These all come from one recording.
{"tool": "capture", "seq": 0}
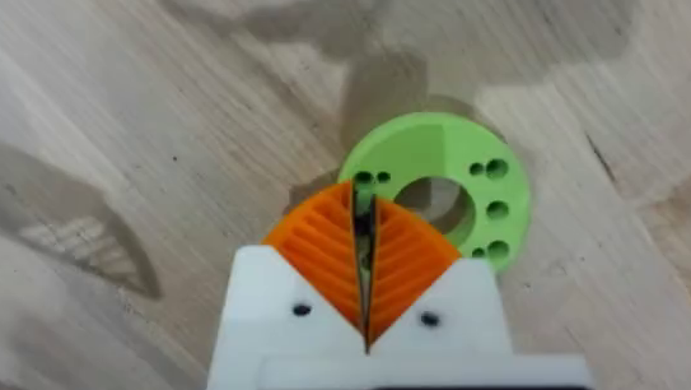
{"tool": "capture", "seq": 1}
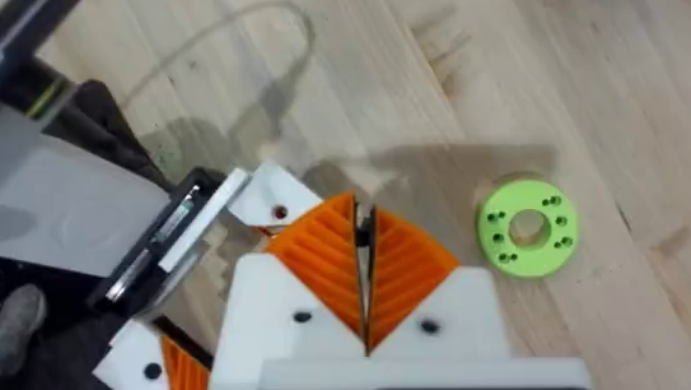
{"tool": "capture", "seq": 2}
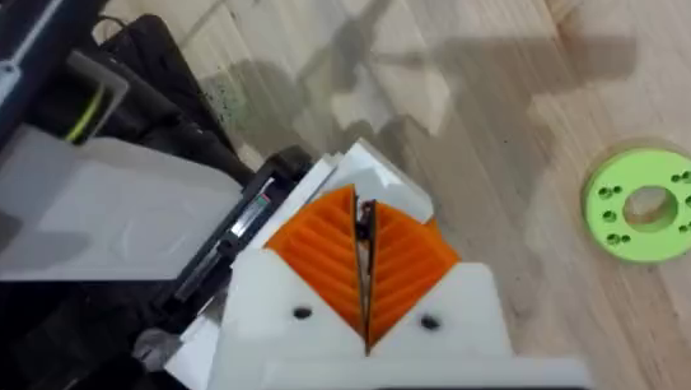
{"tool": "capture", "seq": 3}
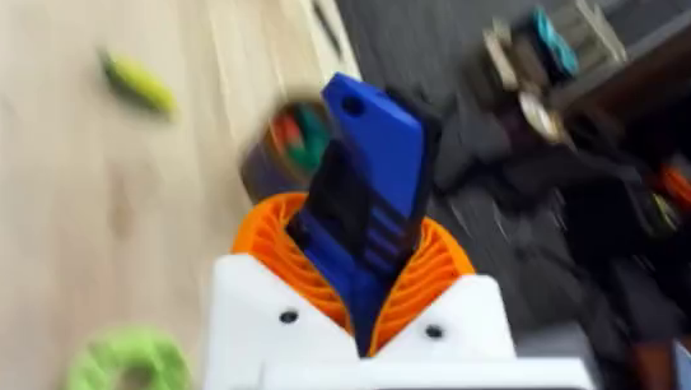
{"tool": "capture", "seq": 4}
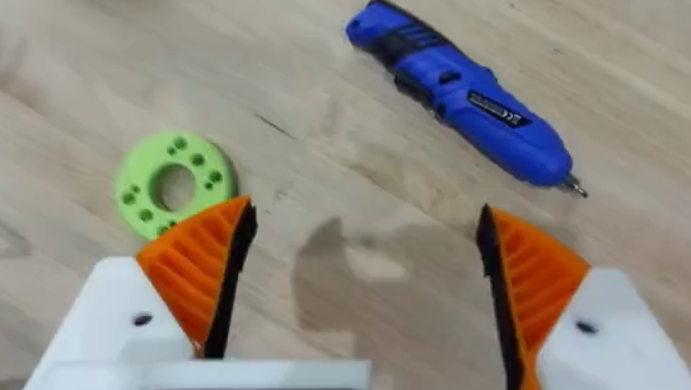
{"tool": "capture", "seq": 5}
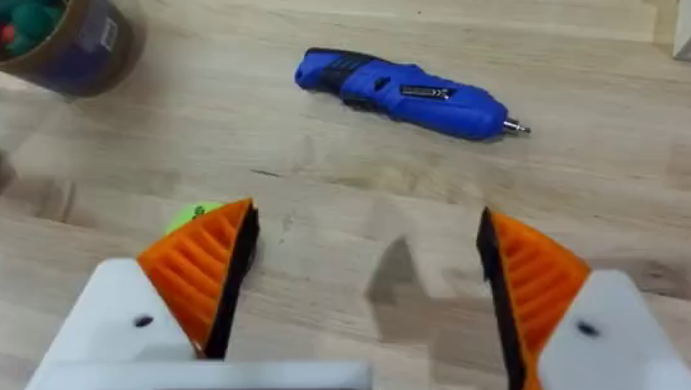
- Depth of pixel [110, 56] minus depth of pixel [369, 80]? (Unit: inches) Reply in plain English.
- How much farther pixel [110, 56] is than pixel [369, 80] from the camera: 3.2 in.
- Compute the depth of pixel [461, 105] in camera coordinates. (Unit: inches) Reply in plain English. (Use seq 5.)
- Looking through the camera, pixel [461, 105] is about 15.8 in away.
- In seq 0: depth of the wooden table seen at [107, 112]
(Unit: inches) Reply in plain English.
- The wooden table seen at [107, 112] appears at a camera distance of 8.4 in.
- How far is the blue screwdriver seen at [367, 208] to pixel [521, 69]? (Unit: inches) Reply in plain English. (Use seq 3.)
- In the real scene, the blue screwdriver seen at [367, 208] and pixel [521, 69] are separated by 130.3 in, point to point.
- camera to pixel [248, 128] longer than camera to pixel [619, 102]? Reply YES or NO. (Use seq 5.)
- YES
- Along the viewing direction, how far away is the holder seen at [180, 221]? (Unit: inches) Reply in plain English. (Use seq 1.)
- The holder seen at [180, 221] has a depth from the camera of 10.3 in.
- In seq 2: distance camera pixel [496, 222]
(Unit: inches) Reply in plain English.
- Along the camera's viewing axis, pixel [496, 222] is 15.4 in out.
